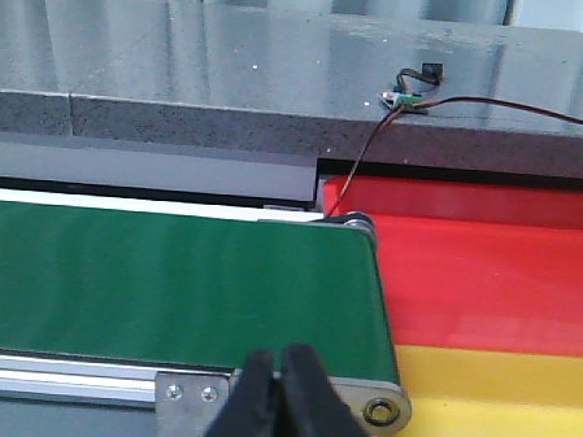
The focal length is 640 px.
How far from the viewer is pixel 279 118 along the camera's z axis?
0.560m

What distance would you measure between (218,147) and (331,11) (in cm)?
65.8

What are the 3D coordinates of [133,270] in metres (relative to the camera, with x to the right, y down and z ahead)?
(-0.088, 0.029, 0.354)

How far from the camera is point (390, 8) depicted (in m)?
1.178

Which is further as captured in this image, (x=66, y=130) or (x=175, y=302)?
(x=66, y=130)

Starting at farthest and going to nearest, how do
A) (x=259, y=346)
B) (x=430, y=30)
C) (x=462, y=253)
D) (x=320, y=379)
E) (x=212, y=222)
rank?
1. (x=430, y=30)
2. (x=462, y=253)
3. (x=212, y=222)
4. (x=259, y=346)
5. (x=320, y=379)

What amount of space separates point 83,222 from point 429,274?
0.269 m

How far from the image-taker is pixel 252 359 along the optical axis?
107 millimetres

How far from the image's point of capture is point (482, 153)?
1.866ft

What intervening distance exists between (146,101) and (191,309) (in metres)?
0.287

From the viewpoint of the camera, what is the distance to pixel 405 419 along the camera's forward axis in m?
0.288

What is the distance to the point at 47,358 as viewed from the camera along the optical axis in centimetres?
28.6

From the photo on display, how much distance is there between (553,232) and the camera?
1.962ft

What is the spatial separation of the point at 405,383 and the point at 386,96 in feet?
1.010

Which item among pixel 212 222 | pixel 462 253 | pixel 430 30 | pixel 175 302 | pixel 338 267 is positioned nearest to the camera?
pixel 175 302

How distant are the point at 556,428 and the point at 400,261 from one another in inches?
7.59

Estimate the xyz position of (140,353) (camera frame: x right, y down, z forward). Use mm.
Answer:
(-69, 62, 293)

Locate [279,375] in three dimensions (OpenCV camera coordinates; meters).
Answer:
(-0.002, 0.025, 0.103)

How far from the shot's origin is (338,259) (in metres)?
0.382

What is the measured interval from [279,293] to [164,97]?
11.47 inches

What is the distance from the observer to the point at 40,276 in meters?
0.341

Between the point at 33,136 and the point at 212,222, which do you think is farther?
the point at 33,136

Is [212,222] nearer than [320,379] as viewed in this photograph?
No
